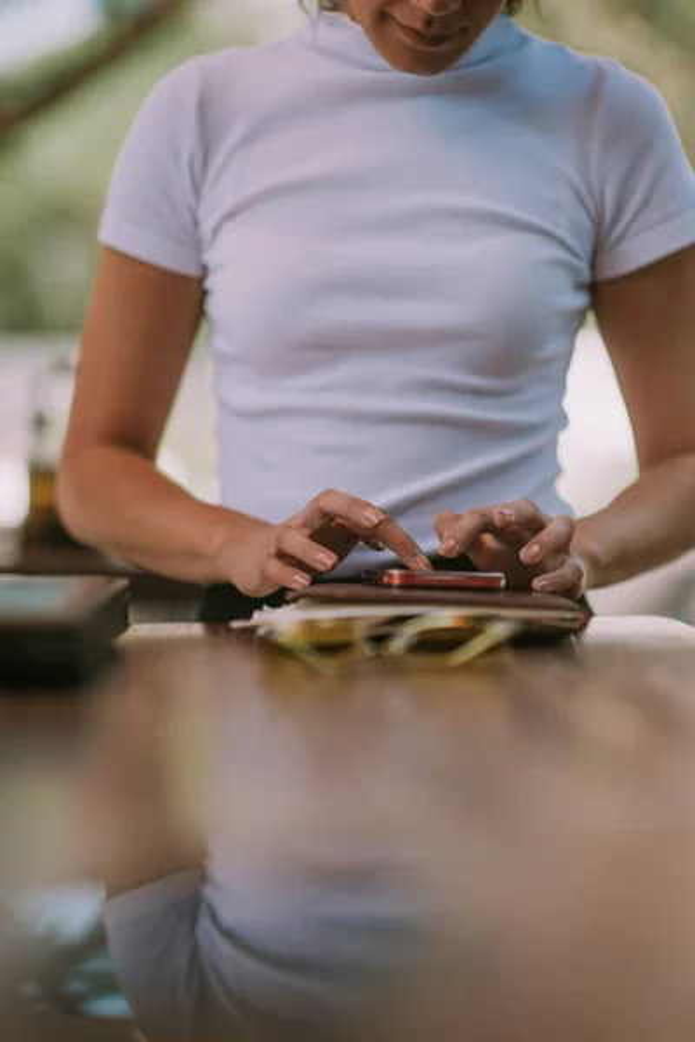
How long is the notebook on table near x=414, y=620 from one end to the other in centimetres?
Around 25 cm, longest side.
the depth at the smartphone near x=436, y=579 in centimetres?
Roughly 162 cm.
